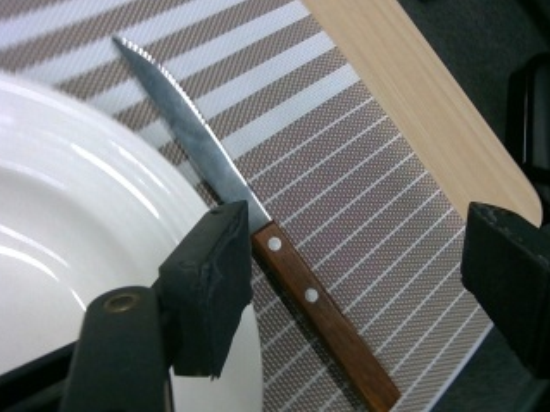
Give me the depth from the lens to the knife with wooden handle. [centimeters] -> 16.2 centimetres
